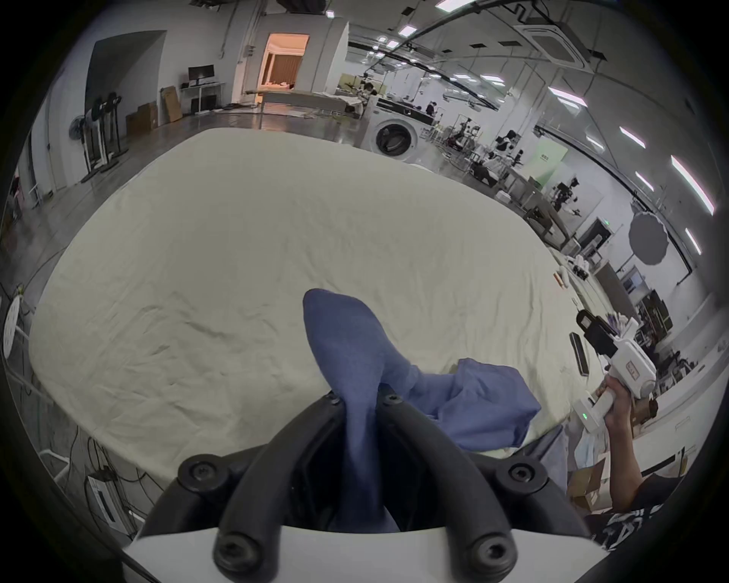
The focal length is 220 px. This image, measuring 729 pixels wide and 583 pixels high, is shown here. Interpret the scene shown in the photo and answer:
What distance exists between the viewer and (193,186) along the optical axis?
39.1cm

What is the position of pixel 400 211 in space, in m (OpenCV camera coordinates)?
(0.101, -0.227, 0.574)

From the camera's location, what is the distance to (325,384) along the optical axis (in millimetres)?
252

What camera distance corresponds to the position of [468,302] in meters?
0.432

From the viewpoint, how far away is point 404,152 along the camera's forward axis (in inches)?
74.16

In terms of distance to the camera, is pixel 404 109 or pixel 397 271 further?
pixel 404 109

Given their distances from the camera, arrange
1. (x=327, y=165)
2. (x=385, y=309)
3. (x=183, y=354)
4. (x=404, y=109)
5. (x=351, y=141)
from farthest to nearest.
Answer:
(x=351, y=141), (x=404, y=109), (x=327, y=165), (x=385, y=309), (x=183, y=354)

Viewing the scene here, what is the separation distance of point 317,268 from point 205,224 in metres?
0.251

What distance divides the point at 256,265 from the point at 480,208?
0.973m

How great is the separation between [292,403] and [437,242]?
1.618 ft

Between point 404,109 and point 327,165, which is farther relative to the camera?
point 404,109

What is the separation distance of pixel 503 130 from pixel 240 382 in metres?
8.209

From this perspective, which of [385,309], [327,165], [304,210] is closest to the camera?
[385,309]

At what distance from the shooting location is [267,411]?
8.27 inches

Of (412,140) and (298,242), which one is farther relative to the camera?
(412,140)

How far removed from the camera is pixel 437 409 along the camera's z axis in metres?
0.186

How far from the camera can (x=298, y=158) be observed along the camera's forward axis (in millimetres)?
622

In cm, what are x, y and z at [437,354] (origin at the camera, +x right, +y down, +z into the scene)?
(11.8, 10.2, 33.0)

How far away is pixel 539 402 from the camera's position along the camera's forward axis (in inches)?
13.04

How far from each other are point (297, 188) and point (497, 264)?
0.621 meters

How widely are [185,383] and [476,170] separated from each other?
5.631 m

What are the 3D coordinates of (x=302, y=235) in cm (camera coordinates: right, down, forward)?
(-12.1, -11.0, 39.7)

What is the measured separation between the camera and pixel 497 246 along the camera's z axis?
0.675 meters
